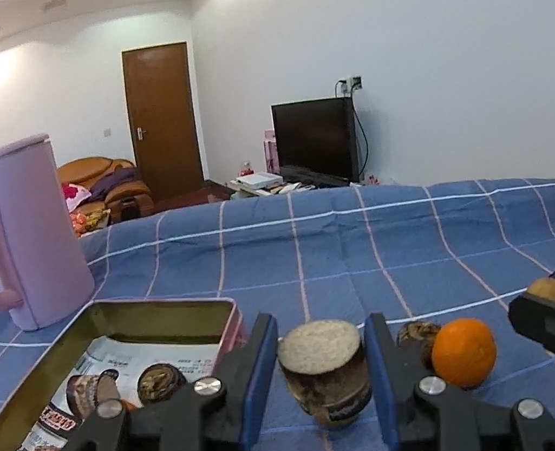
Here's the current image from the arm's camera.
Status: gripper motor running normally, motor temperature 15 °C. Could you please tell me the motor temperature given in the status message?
15 °C

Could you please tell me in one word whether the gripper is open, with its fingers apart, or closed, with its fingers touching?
Open

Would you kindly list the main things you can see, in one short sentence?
I can see a pink jug, an open box, brown cylindrical pieces, an orange round object, a blue cloth, a black screen, an armchair and a door.

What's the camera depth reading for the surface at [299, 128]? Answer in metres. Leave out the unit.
1.927

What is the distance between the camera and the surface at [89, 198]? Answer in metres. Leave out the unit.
2.940

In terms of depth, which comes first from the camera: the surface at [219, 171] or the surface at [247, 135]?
surface at [247, 135]

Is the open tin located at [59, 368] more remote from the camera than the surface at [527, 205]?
no

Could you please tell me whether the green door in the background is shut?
The door is brown, and it's shut.

